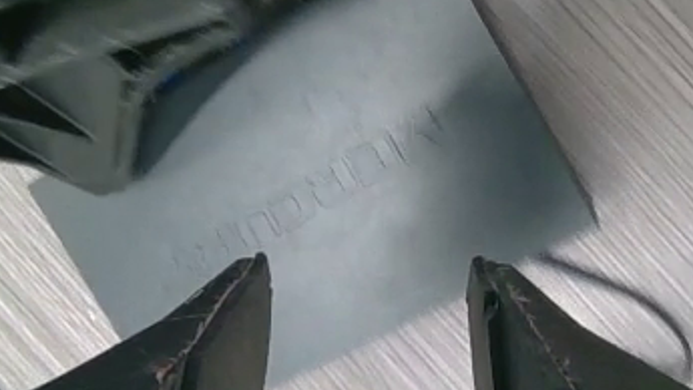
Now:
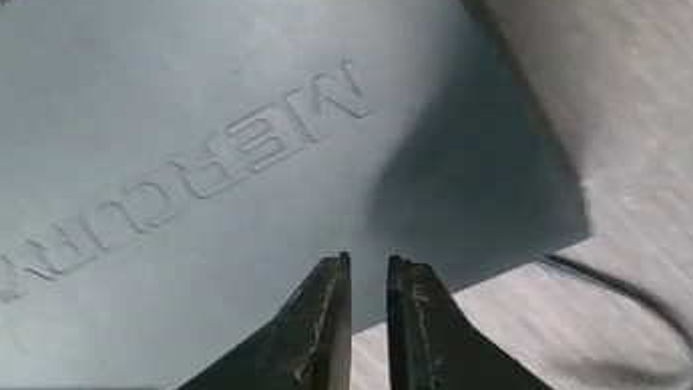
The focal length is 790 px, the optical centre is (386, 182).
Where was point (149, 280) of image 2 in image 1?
[278, 272]
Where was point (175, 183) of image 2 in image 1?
[306, 196]
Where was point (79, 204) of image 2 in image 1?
[234, 212]
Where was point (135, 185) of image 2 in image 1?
[277, 198]
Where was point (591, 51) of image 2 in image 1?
[601, 113]
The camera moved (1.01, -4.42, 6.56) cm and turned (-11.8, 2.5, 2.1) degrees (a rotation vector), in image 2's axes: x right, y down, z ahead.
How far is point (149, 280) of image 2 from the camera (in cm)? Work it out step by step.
In image 1: (278, 272)
Lens distortion: small
Corrected for the turn = (278, 272) rotated by (11.8, -2.5, -2.1) degrees = (243, 113)
Disparity in y = 113 - 280 = -167 px
Pixels from centre = 113 - 182 = -69 px
Depth = (focal length × move down - pixels from centre × move ahead) / disparity = (790 × (-4.42) - (-69) × 6.56) / (-167) = (-3491.8 - (-452.64)) / (-167) = -3039.16 / (-167) = 18.2 cm
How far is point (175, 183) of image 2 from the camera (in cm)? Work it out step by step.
In image 1: (306, 196)
Lens distortion: small
Corrected for the turn = (306, 196) rotated by (11.8, -2.5, -2.1) degrees = (267, 35)
Disparity in y = 35 - 183 = -148 px
Pixels from centre = 35 - 182 = -147 px
Depth = (focal length × move down - pixels from centre × move ahead) / disparity = (790 × (-4.42) - (-147) × 6.56) / (-148) = (-3491.8 - (-964.32)) / (-148) = -2527.48 / (-148) = 17.1 cm
